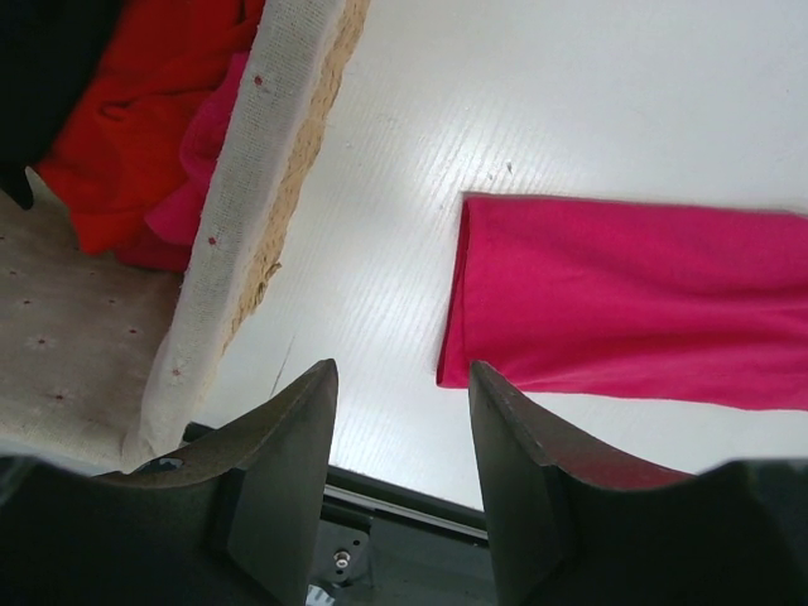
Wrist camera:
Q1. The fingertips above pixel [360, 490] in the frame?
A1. yes

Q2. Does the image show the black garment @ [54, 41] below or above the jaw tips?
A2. above

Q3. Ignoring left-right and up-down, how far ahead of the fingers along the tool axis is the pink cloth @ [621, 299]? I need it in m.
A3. 0.138 m

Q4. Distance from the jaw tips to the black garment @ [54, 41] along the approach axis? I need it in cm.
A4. 14.2 cm

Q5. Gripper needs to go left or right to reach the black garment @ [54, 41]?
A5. left

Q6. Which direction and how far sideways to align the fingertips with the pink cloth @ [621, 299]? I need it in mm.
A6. 148 mm right

